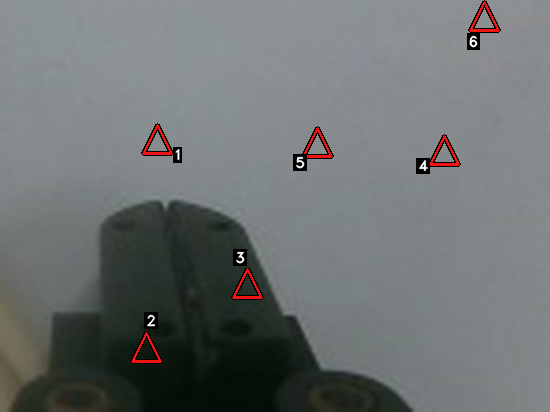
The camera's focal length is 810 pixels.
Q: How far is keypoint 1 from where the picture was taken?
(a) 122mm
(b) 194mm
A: a
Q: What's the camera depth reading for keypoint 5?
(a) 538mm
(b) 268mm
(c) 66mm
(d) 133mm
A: d
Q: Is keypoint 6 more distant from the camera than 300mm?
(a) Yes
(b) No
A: b
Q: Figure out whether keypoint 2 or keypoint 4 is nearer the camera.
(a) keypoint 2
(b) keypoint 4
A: a
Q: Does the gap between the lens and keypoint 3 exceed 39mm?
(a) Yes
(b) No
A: a
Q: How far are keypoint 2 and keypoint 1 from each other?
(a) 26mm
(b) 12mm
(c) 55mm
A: c
